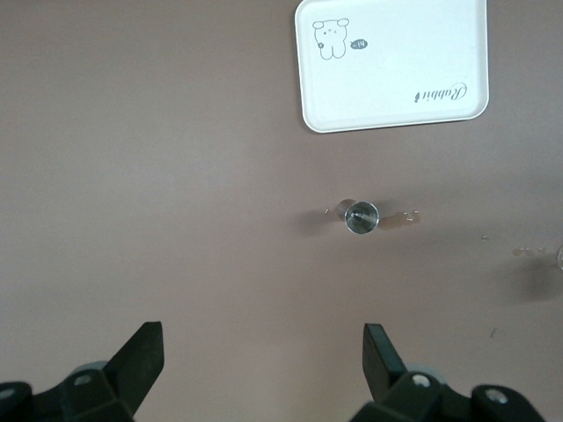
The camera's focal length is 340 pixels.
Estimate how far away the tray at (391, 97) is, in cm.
56.5
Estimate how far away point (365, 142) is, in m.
0.58
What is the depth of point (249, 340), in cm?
62.9
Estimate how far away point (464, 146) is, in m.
0.58
